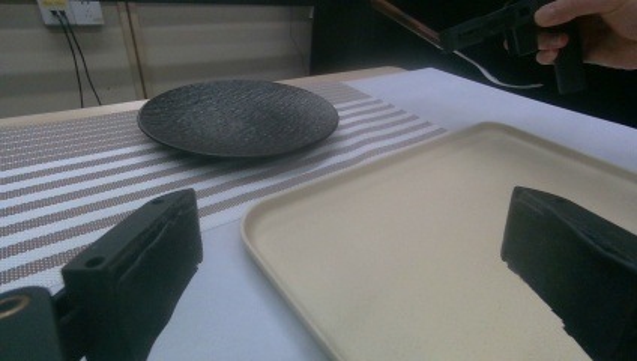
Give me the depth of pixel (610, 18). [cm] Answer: 29.3 centimetres.
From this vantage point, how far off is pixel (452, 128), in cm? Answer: 42.7 centimetres.
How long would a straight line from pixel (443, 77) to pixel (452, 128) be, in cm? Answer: 26.5 centimetres.
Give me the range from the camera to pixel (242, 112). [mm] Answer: 391 millimetres.
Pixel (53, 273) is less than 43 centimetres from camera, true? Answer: Yes.
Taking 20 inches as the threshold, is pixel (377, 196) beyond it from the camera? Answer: No.
